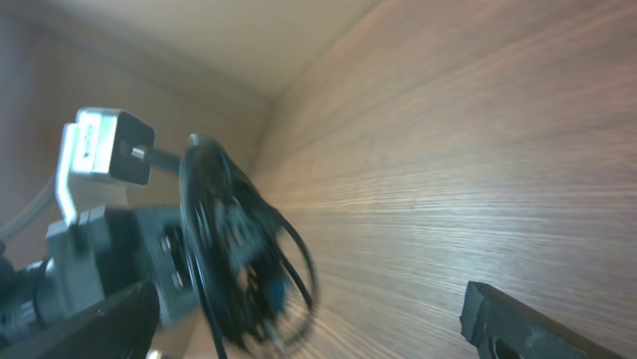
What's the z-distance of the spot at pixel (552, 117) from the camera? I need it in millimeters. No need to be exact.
228
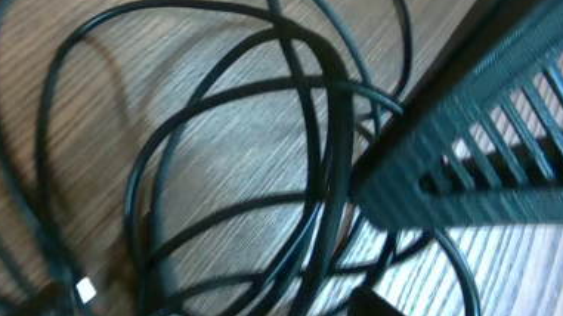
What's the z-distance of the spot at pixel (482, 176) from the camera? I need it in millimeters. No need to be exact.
114
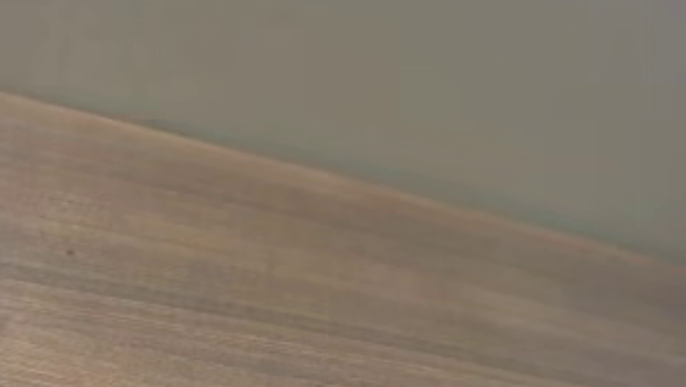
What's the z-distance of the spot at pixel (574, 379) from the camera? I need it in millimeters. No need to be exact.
473
